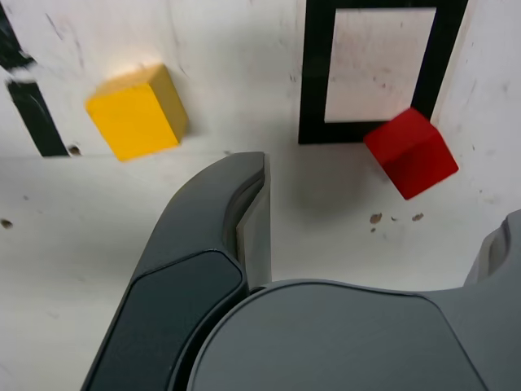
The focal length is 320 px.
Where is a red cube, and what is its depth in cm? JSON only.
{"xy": [411, 151], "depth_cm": 20.2}
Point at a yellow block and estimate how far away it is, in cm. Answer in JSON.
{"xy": [136, 110], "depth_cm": 17.4}
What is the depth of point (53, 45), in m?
0.189
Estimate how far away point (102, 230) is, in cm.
27.5
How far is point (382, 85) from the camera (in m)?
0.218
